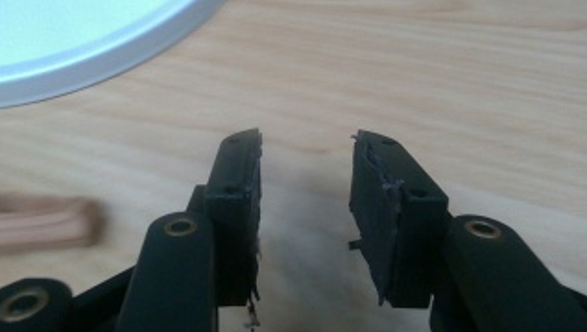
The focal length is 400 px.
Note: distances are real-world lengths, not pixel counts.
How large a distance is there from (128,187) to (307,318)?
2.72 inches

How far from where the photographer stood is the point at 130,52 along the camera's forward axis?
0.498ft

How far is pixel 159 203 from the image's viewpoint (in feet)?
0.41

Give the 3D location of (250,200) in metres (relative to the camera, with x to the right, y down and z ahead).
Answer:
(-0.009, 0.007, 0.077)

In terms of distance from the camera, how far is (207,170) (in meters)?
0.13

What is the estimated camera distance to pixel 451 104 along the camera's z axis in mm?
144

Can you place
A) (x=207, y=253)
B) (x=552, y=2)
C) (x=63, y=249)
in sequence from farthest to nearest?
1. (x=552, y=2)
2. (x=63, y=249)
3. (x=207, y=253)

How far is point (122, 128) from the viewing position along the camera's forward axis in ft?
0.46

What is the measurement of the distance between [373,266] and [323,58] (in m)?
0.09

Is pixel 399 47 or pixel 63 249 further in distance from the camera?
pixel 399 47

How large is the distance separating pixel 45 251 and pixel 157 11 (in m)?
0.10

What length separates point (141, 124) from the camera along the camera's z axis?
0.14 m

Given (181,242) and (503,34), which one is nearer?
(181,242)

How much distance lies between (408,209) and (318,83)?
8.7 cm

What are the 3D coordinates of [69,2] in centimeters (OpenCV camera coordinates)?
(-9.9, -7.2, 16.6)

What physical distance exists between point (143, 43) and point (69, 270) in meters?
0.09

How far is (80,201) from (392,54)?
0.408 feet

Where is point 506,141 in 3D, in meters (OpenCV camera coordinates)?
(0.070, -0.008, 0.136)

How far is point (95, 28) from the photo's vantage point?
155 mm

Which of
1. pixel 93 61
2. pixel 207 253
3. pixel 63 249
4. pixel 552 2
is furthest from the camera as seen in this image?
pixel 552 2

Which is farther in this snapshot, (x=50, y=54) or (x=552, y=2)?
(x=552, y=2)

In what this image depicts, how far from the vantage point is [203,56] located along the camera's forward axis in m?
0.16

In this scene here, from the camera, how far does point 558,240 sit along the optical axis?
0.12 metres
